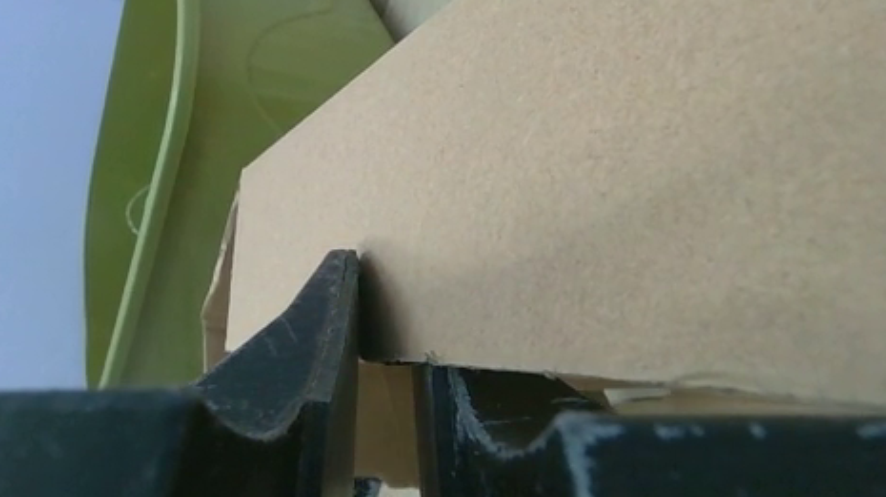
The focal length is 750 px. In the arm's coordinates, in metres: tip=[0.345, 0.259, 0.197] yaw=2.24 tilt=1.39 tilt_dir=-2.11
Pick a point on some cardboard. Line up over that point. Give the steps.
Cardboard: at (677, 157)
Going straight down, the gripper lands at: (387, 269)
Offset right in the image ~ 0.078 m
Offset up in the image ~ -0.001 m
Image right, in the arm's axes = (cos(yaw), sin(yaw)) = (cos(2.24), sin(2.24)) = (-0.620, 0.784)
Image up, in the arm's axes = (-sin(yaw), cos(yaw)) = (-0.784, -0.620)
Move = offset right * image right + offset up * image up = 0.078 * (-0.620, 0.784) + (-0.001) * (-0.784, -0.620) = (-0.048, 0.062) m
New position = tip + move = (0.345, 0.259) + (-0.048, 0.062) = (0.297, 0.321) m
Length of the move = sqrt((-0.048)**2 + 0.062**2) = 0.078 m
Lined up already (within 0.02 m)? 0.078 >= 0.02, so no
